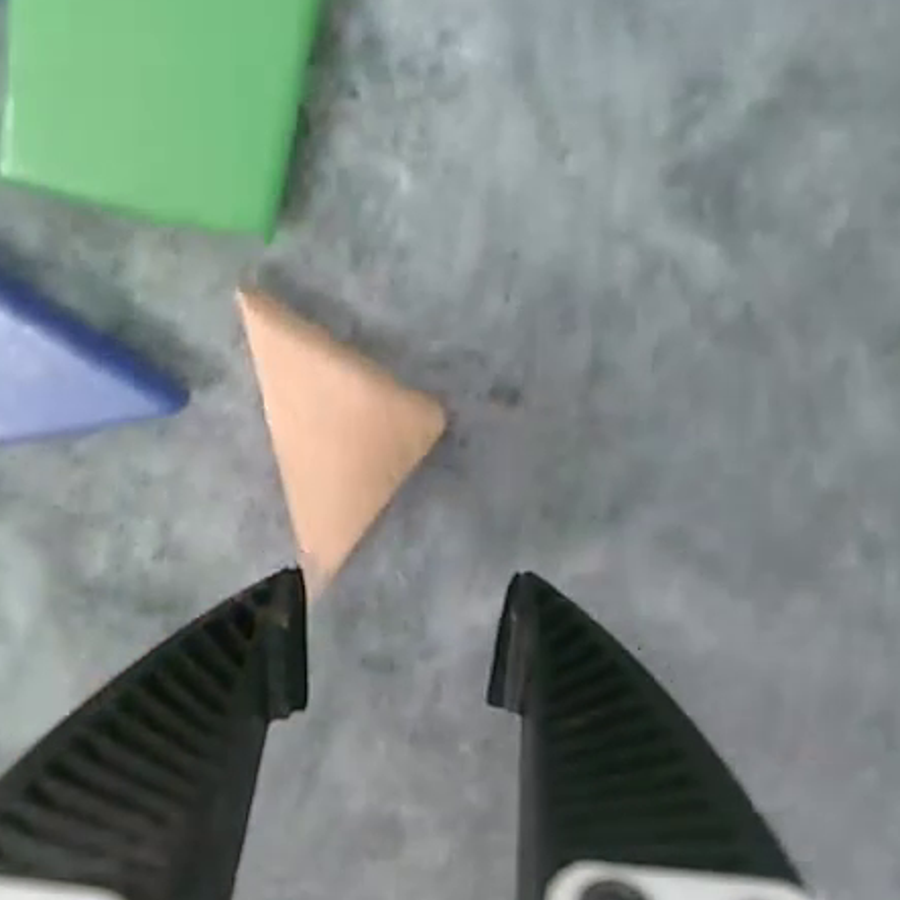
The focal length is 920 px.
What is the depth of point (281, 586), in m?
0.115
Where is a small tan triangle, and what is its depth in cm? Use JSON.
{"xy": [340, 427], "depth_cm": 12.8}
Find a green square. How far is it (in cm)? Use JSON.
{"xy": [161, 88], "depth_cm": 10.9}
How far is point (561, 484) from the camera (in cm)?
13.8
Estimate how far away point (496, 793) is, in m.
0.161
